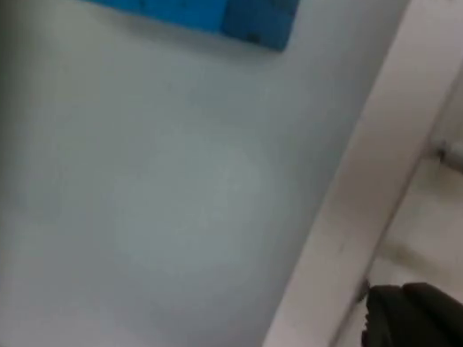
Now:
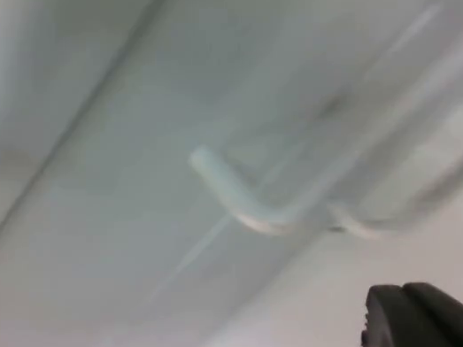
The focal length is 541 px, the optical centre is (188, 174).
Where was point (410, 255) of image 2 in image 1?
[174, 211]
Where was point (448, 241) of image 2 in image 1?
[194, 184]
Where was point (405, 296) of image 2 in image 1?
on the gripper
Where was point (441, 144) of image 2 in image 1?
[156, 100]
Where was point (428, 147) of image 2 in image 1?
[149, 107]
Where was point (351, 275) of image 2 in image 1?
[142, 253]
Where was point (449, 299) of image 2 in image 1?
on the gripper
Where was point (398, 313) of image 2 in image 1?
on the gripper
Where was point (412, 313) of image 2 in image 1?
on the gripper
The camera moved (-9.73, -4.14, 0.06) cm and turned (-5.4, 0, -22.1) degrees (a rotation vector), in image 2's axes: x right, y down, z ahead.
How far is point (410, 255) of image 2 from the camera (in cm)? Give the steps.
In image 1: (174, 211)
Lens distortion: small
With the camera's turn undone = (174, 211) rotated by (5.4, 0, 22.1) degrees = (171, 153)
Parallax in x = 171 - 410 = -239 px
Pixels from centre = 171 - 188 = -17 px
Depth = (focal length * move right - pixels from centre * move ahead) / parallax = (541 * (-9.73) - (-17) * 0.06) / (-239) = (-5263.93 - (-1.02)) / (-239) = -5262.91 / (-239) = 22.0 cm
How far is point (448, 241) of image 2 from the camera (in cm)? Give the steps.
In image 1: (194, 184)
Lens distortion: small
With the camera's turn undone = (194, 184) rotated by (5.4, 0, 22.1) degrees = (200, 136)
Parallax in x = 200 - 448 = -248 px
Pixels from centre = 200 - 188 = 12 px
Depth = (focal length * move right - pixels from centre * move ahead) / parallax = (541 * (-9.73) - 12 * 0.06) / (-248) = (-5263.93 - 0.72) / (-248) = -5264.65 / (-248) = 21.2 cm
